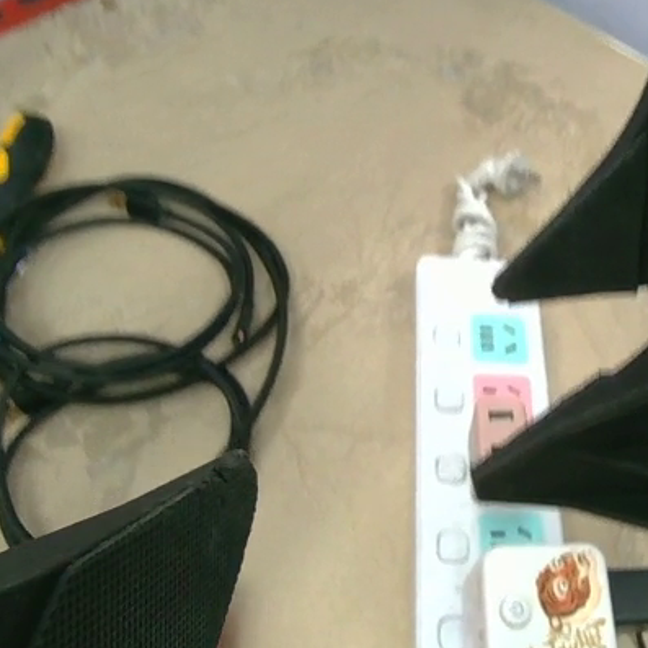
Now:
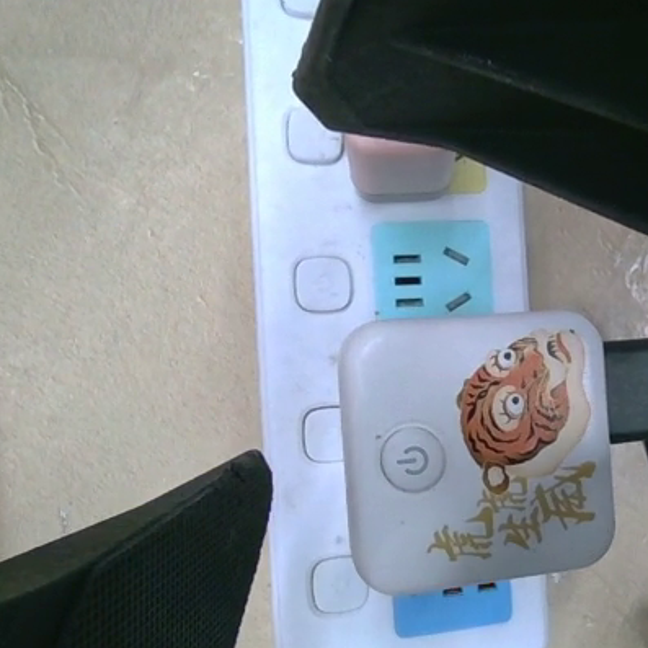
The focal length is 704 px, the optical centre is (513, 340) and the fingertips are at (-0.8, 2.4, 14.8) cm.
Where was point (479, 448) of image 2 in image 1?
[547, 606]
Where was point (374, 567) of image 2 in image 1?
out of view
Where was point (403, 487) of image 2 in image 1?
[511, 623]
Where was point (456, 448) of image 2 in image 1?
[536, 606]
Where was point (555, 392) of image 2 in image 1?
[583, 581]
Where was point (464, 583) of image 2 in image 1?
out of view
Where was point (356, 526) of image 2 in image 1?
out of view
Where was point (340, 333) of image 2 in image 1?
[462, 573]
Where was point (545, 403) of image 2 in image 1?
[579, 586]
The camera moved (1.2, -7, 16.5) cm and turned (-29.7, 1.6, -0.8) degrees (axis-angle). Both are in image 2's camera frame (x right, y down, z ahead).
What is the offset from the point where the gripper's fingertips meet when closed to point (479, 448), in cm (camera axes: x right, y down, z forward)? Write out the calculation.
In image 1: (547, 606)
Lens distortion: small
Corrected for the turn = (547, 606) rotated by (29.7, -1.6, 0.8) degrees = (525, 229)
Shift in y = 229 - 448 = -219 px
Pixels from centre = 229 - 340 = -111 px
Depth = (focal length * move down - pixels from centre * move ahead) / shift = (704 * (-7) - (-111) * 16.5) / (-219) = (-4928 - (-1831.5)) / (-219) = -3096.5 / (-219) = 14.1 cm
Right of the camera = (x - centre x) * depth / focal length = (479 - 513) * 14.1 / 704 = -0.7 cm
Down from the camera = (y - centre y) * depth / focal length = (448 - 340) * 14.1 / 704 = 2.2 cm
Offset = (right, down, depth) - fingertips = (-0.7, 2.2, 14.1) - (-0.8, 2.4, 14.8) = (0.1, -0.2, -0.7) cm
Is that point where the fingertips would close? yes
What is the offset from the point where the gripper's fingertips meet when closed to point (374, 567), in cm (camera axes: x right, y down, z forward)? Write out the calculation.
In image 1: out of view, so can't triangulate
Depth by eye: about 13.9 cm
Right of the camera = (x - centre x) * depth / focal length = (374 - 513) * 13.9 / 704 = -2.7 cm
Down from the camera = (y - centre y) * depth / focal length = (567 - 340) * 13.9 / 704 = 4.5 cm
Offset = (right, down, depth) - fingertips = (-2.7, 4.5, 13.9) - (-0.8, 2.4, 14.8) = (-1.9, 2.1, -0.9) cm
Is that point where the fingertips would close? yes
